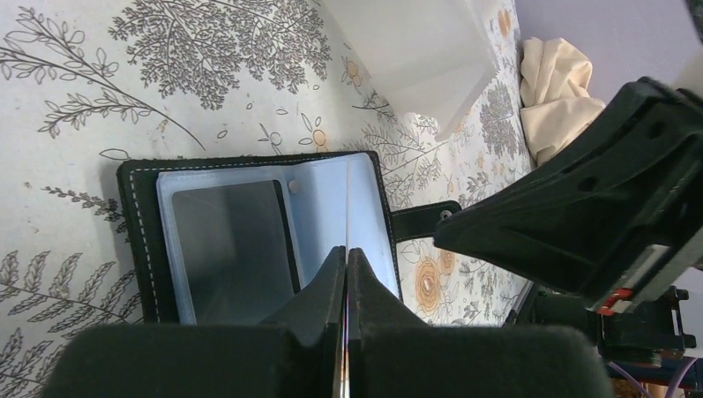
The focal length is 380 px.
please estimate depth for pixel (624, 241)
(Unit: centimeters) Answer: Approximately 17.4 cm
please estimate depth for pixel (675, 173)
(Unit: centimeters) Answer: Approximately 15.2 cm
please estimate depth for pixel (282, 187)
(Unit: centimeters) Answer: Approximately 17.1 cm
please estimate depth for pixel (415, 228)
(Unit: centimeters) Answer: Approximately 24.5 cm
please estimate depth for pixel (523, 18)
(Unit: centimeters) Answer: Approximately 67.1 cm
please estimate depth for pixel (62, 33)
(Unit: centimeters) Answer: Approximately 11.9 cm
